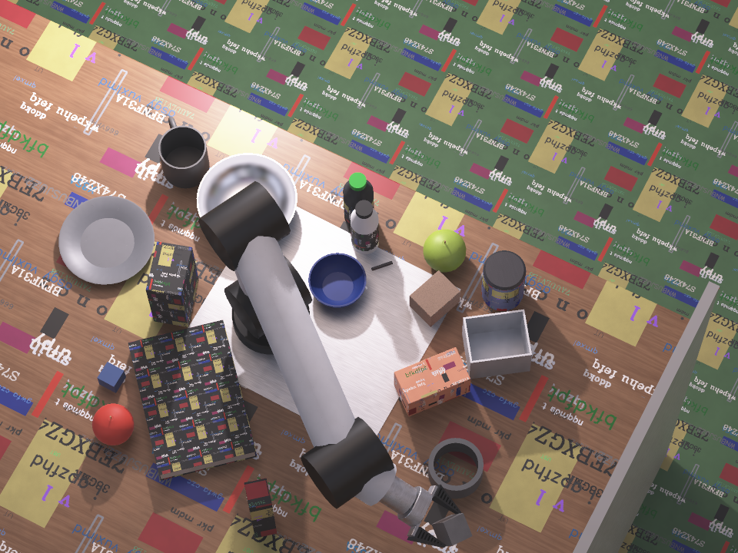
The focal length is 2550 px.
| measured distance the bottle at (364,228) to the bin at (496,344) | 0.3 metres. |
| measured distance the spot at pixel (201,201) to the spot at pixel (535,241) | 1.1 metres. |
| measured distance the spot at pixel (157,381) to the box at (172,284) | 0.2 metres. |
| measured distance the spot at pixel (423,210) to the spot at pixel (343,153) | 0.9 metres. |
